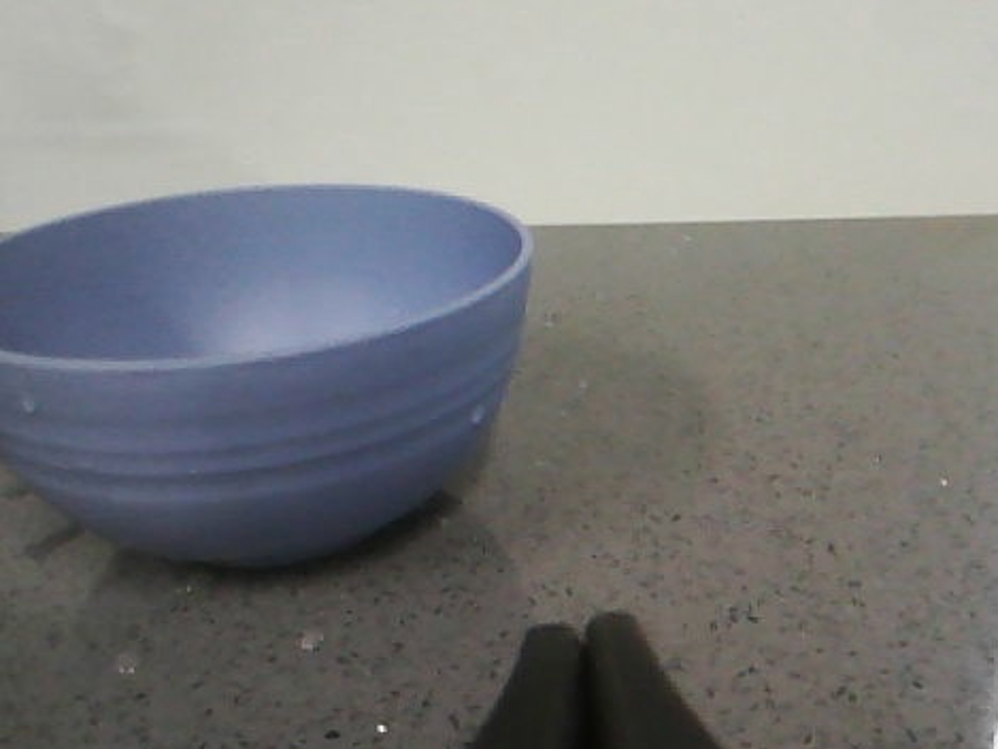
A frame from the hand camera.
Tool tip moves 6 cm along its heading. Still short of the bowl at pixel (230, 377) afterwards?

yes

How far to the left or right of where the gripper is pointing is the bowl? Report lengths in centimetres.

left by 7.0

